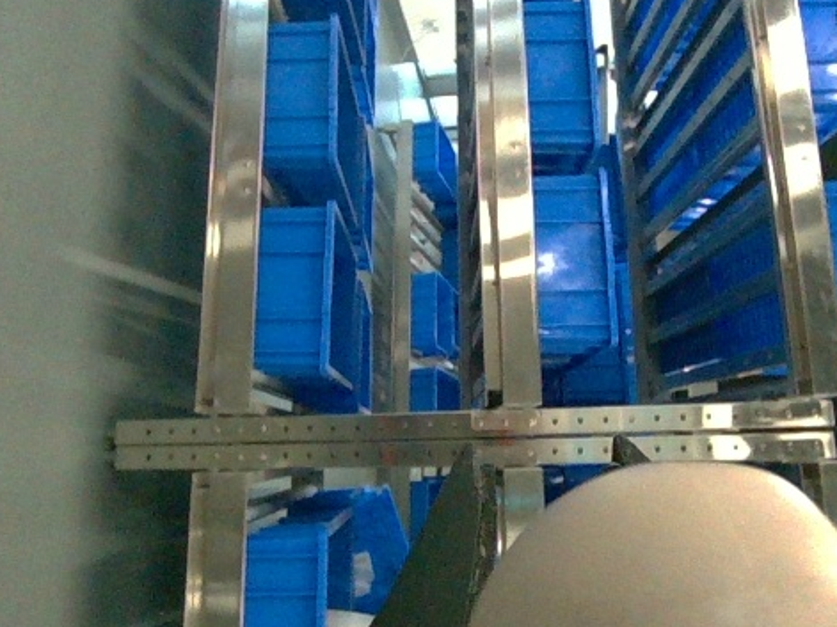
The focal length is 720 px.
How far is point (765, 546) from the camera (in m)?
0.079
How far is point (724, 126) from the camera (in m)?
1.734
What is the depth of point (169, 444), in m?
1.492
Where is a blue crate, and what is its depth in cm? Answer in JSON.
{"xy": [567, 135], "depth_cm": 148.9}
